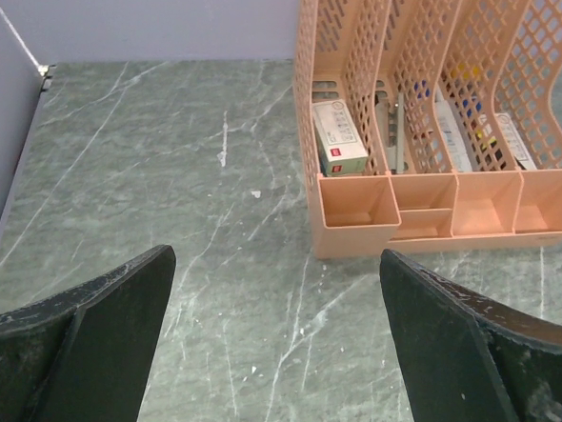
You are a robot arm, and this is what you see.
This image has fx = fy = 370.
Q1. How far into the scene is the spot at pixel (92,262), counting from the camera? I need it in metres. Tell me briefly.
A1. About 0.45 metres from the camera.

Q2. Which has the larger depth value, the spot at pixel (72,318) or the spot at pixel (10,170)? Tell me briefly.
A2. The spot at pixel (10,170) sits farther back.

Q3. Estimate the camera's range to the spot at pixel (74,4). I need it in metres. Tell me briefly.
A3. About 0.54 metres.

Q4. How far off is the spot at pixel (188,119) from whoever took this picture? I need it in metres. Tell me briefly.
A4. About 0.57 metres.

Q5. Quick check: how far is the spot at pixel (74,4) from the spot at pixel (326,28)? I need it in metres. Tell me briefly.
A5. Best guess: 0.37 metres.

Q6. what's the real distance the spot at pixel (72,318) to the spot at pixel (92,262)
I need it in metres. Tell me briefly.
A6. Straight line: 0.42 metres.

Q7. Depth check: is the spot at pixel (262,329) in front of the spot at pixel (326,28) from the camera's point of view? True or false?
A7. True.

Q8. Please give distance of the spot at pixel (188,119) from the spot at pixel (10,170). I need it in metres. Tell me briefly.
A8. Best guess: 0.26 metres.

